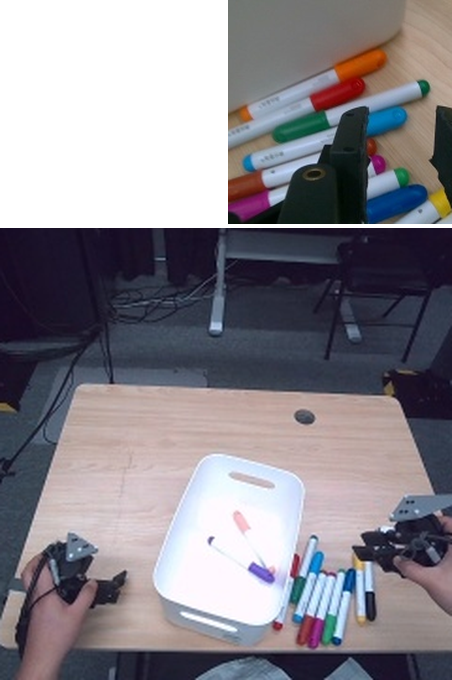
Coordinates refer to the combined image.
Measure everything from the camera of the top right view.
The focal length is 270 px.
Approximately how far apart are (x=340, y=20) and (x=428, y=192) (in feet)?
0.468

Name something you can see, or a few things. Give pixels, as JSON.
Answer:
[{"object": "blue marker", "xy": [321, 142]}]

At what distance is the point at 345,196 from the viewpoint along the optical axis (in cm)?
7.2

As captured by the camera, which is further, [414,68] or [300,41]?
[414,68]

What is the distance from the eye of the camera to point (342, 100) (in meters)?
0.227

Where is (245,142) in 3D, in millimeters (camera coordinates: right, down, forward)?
(-78, 26, 240)

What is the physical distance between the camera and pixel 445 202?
0.591 feet

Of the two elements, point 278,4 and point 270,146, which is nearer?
point 278,4

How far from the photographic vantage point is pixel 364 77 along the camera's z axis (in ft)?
0.798

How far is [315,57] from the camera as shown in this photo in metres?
0.215

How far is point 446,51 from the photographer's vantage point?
238 millimetres

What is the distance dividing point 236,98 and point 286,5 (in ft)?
0.311

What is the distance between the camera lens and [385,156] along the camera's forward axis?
21.4cm

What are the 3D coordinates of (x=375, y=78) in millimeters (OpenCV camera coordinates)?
(33, -30, 241)

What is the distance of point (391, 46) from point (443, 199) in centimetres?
14.4

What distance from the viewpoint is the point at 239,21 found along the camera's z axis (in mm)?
160

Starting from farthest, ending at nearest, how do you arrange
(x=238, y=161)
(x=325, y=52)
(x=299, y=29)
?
(x=238, y=161) > (x=325, y=52) > (x=299, y=29)

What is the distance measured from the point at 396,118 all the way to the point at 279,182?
0.334ft
